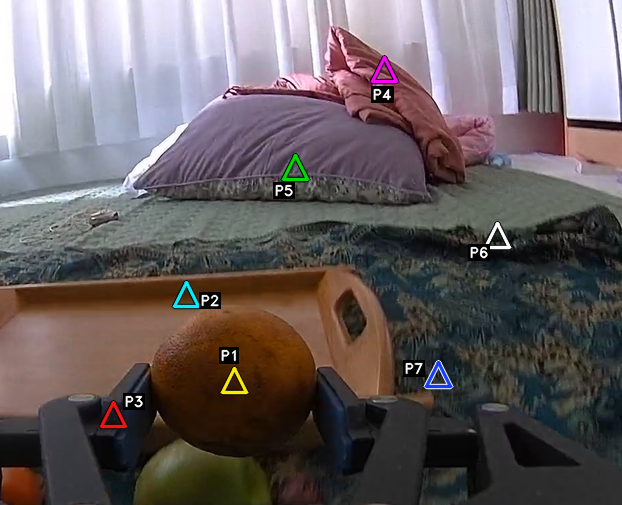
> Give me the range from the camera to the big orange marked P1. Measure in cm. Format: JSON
{"value_cm": 11.8}
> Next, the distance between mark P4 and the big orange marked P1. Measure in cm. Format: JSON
{"value_cm": 126.2}
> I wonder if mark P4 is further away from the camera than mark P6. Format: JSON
{"value": true}
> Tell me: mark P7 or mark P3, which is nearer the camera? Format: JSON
{"value": "mark P3"}
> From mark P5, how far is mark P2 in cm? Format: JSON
{"value_cm": 60.4}
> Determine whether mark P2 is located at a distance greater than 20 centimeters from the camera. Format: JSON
{"value": true}
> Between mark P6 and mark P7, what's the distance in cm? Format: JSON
{"value_cm": 32.5}
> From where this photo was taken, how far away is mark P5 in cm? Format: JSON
{"value_cm": 102.7}
